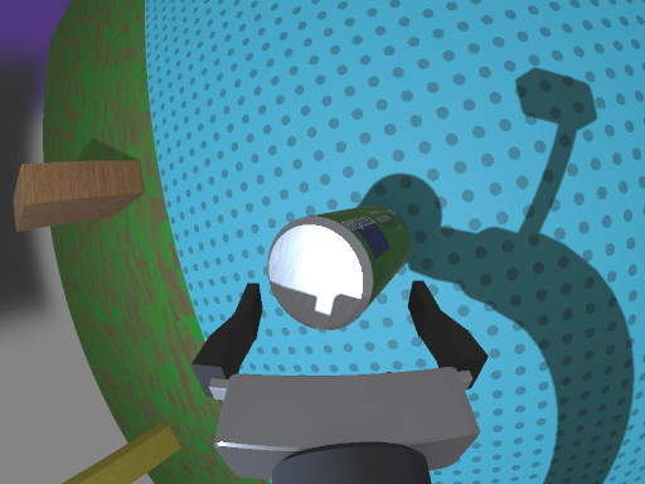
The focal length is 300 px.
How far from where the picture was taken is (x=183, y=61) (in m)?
0.346

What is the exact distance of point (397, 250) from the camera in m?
0.206

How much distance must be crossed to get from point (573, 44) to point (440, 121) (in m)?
0.154

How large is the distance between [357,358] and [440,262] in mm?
133

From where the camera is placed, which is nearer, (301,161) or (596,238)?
(596,238)

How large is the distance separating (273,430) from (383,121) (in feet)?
0.802

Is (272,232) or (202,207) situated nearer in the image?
(272,232)

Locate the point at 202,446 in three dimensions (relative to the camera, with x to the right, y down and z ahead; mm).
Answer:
(-995, 1693, 1978)

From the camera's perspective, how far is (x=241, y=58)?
0.303 m

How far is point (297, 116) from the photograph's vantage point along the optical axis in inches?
11.21

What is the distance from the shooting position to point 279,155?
0.301 metres

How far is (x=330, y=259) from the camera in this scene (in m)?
0.157

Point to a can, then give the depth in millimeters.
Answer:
[336, 264], 156 millimeters

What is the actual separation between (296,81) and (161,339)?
211.1cm

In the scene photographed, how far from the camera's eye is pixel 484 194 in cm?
22.3

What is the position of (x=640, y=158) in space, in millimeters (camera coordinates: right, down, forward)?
(270, -71, 148)

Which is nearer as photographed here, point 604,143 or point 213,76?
point 604,143

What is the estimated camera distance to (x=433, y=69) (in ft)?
0.724
